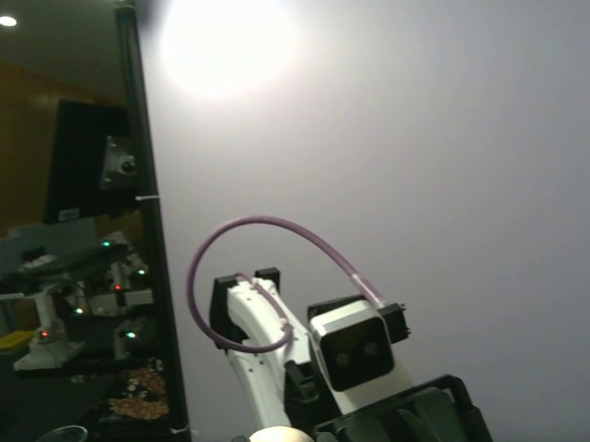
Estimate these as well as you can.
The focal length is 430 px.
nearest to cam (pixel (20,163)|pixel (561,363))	pixel (561,363)
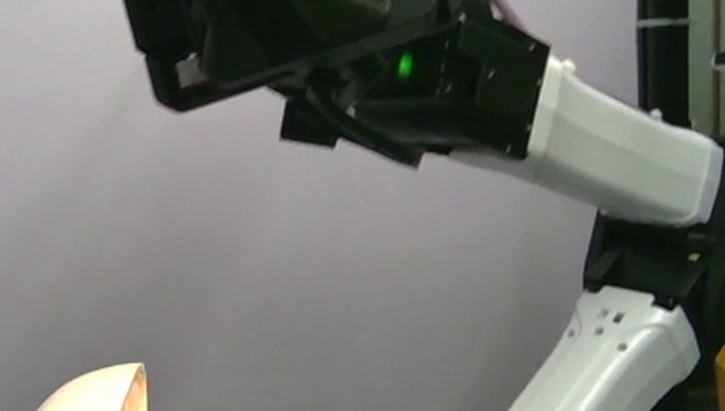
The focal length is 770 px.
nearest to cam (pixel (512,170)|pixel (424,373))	pixel (512,170)
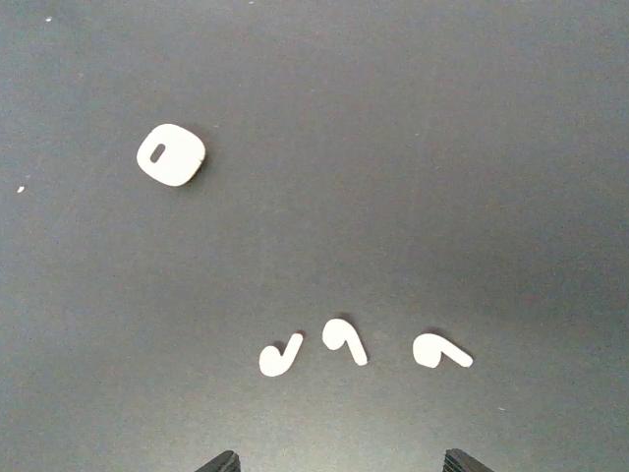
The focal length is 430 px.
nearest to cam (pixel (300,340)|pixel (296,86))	pixel (300,340)
